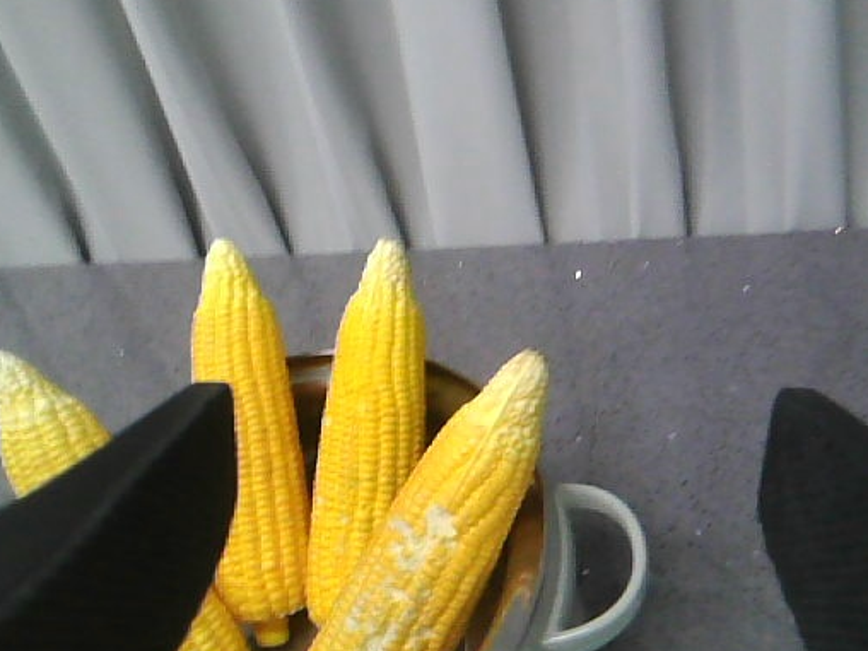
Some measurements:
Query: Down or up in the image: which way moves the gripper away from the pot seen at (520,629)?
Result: Up.
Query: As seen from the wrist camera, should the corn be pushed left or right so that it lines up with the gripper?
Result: Right.
